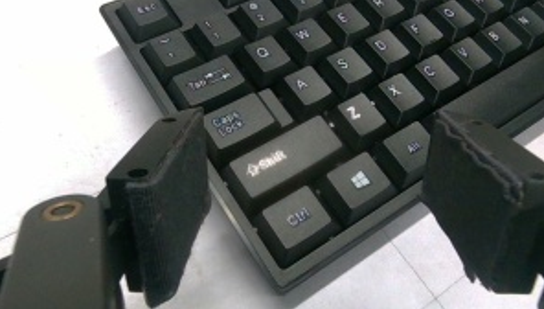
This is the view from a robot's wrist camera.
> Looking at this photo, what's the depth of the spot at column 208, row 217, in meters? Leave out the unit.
0.136
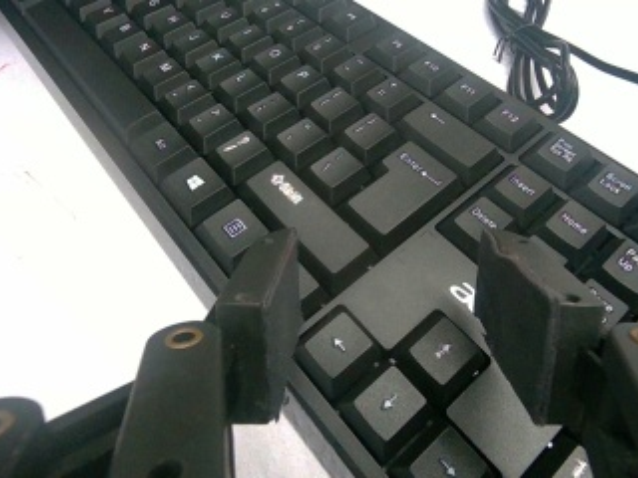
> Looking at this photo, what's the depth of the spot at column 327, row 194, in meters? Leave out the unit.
0.139
